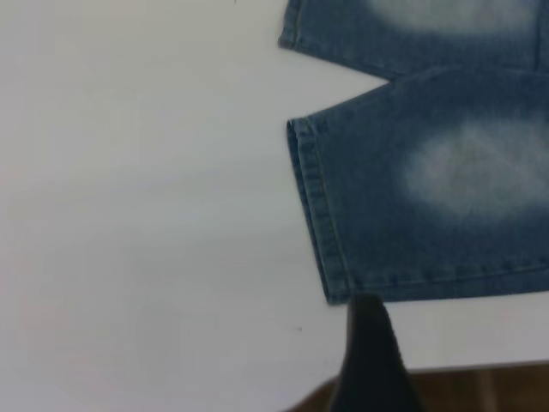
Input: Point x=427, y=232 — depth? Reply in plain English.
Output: The depth of point x=427, y=232 is 0.417m.
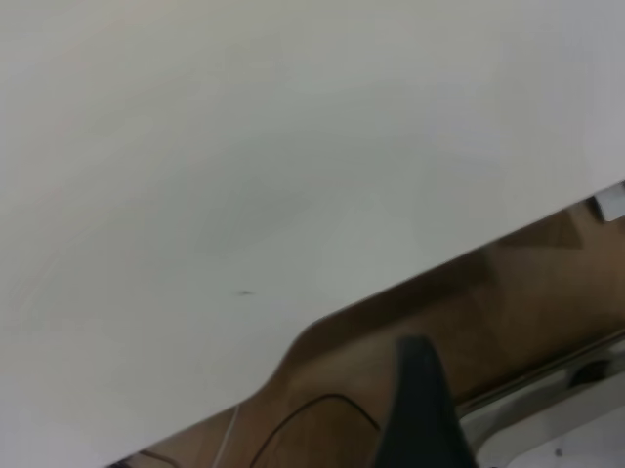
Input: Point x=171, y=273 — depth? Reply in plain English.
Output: The depth of point x=171, y=273 is 0.341m.
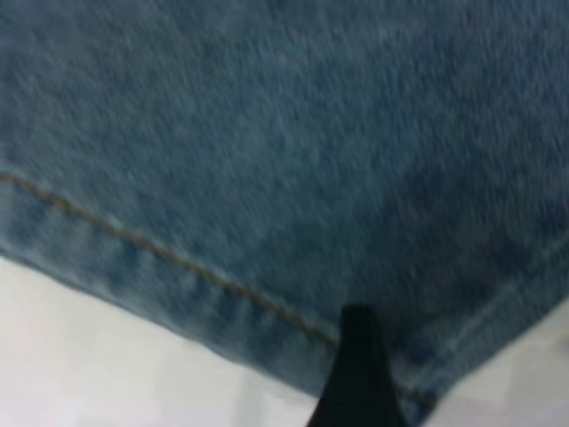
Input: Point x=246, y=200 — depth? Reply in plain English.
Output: The depth of point x=246, y=200 is 0.124m.
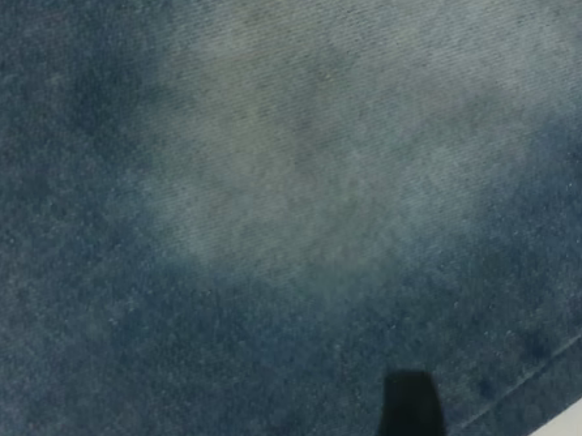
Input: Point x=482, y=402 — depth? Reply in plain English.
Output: The depth of point x=482, y=402 is 0.180m.
